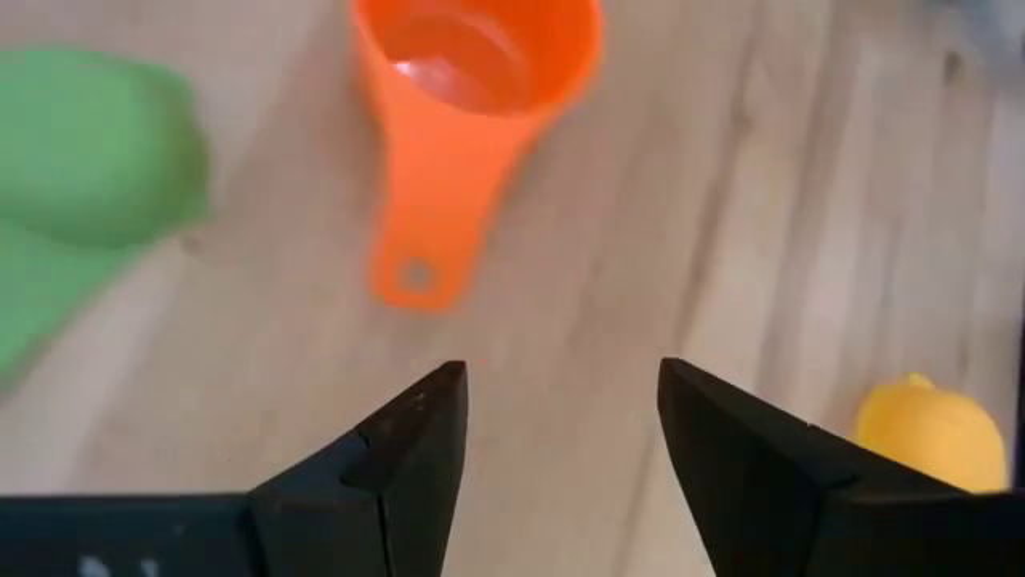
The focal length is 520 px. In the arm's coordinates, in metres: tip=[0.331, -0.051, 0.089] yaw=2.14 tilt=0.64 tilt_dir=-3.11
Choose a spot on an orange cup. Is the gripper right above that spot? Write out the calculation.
Orange cup: pixel (478, 64)
Going straight down, the gripper lands at: (457, 389)
Gap right in the image ≈ 0.002 m
Gap up in the image ≈ 0.126 m
Image right, in the arm's axes = (cos(yaw), sin(yaw)) = (cos(2.14), sin(2.14)) = (-0.539, 0.842)
Image up, in the arm's axes = (-sin(yaw), cos(yaw)) = (-0.842, -0.539)
Move = gap right · image right + gap up · image up = 0.002 · (-0.539, 0.842) + 0.126 · (-0.842, -0.539) = (-0.107, -0.066) m
New position = tip + move = (0.331, -0.051) + (-0.107, -0.066) = (0.224, -0.117) m
Distance to move = √((-0.107)² + (-0.066)²) = 0.126 m
Lined up (within 0.02 m)? 0.126 ≥ 0.02, so no
